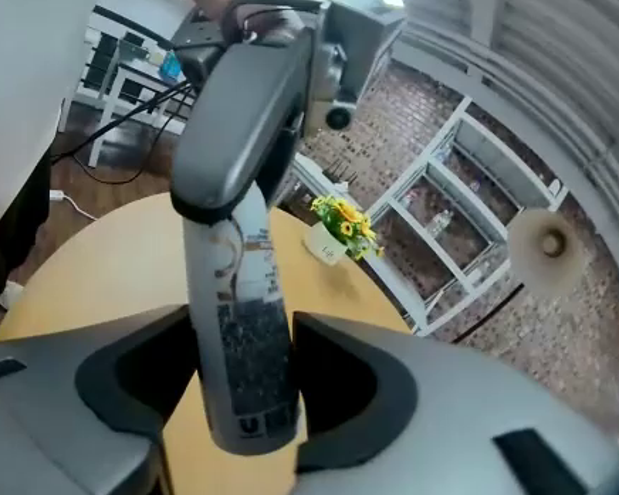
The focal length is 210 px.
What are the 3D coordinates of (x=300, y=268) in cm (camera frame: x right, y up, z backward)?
(-2.2, -5.3, -54.0)

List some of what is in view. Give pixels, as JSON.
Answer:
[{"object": "bottle", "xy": [244, 331]}]

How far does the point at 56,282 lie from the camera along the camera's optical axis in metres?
0.128

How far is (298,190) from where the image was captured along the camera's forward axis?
2.706 metres

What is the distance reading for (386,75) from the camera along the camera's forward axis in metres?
2.104

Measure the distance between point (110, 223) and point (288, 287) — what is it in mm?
351

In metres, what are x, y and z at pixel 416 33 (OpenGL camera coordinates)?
(1.279, 2.048, -1.531)

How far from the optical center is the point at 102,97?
130.3 cm

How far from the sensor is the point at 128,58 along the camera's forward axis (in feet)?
2.251

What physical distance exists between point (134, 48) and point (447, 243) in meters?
3.280

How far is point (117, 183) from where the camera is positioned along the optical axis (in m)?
1.070

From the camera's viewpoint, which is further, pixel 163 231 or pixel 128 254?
pixel 163 231

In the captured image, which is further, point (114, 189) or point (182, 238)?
point (114, 189)

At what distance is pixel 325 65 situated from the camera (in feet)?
0.332

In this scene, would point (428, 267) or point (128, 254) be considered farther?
point (428, 267)

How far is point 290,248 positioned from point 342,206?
0.194m

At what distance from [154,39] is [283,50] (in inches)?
116.41

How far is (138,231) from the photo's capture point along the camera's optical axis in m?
0.252
